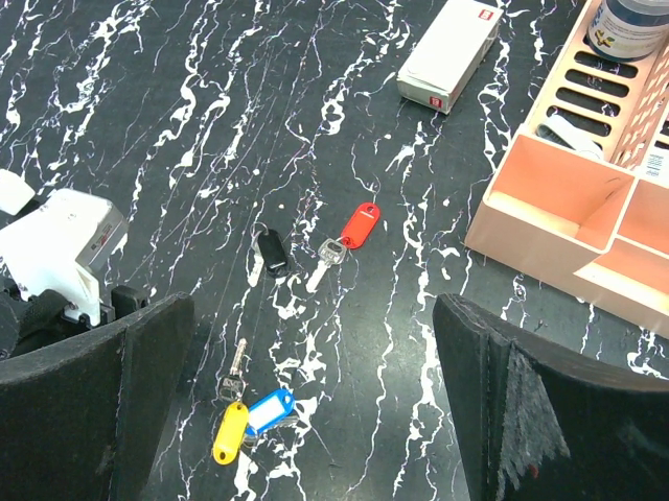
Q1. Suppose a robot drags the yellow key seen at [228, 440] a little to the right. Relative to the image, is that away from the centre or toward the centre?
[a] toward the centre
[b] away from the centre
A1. [a]

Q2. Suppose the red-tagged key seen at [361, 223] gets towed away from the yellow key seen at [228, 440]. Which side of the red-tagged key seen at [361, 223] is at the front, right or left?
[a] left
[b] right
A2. [b]

